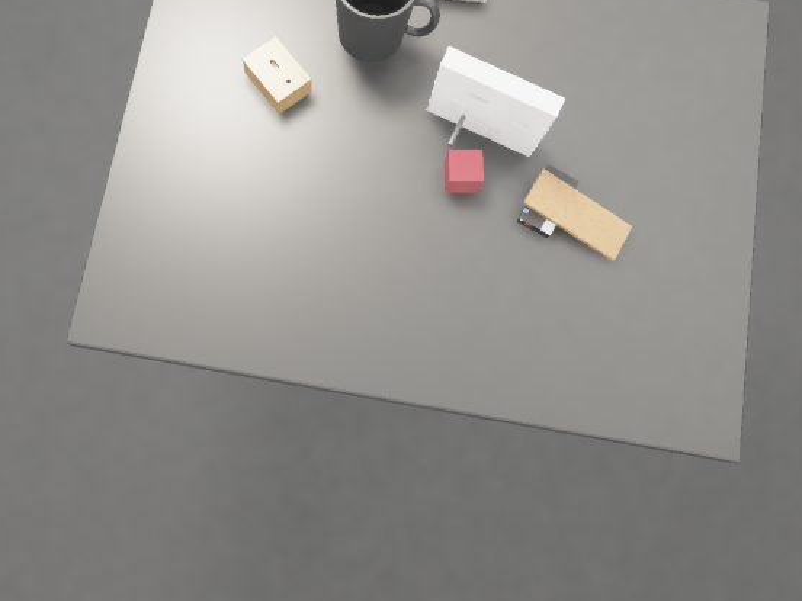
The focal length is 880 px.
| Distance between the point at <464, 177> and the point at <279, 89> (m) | 0.218 |
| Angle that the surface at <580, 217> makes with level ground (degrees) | 10 |
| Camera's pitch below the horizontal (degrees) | 78 |
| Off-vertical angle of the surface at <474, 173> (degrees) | 88 |
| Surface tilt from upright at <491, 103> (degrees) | 0 |
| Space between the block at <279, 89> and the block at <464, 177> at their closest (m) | 0.166 |
